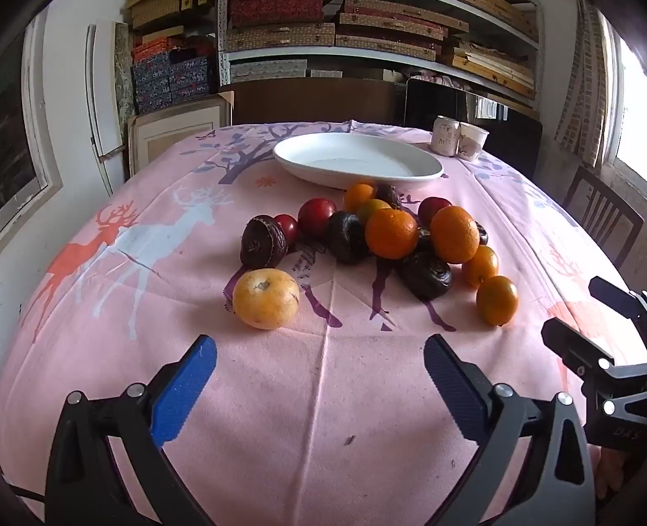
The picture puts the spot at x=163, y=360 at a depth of 13.7 centimetres.
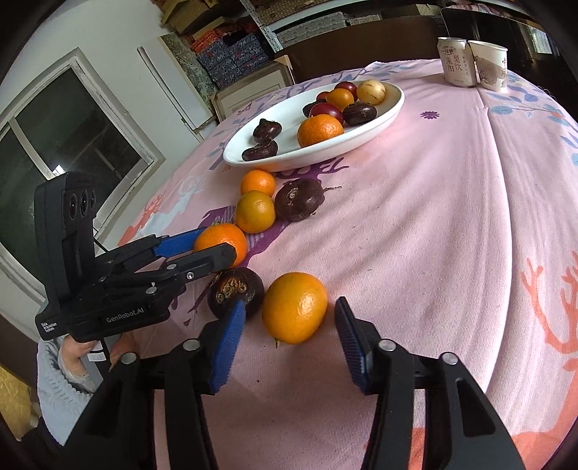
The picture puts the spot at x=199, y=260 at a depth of 14.3 centimetres.
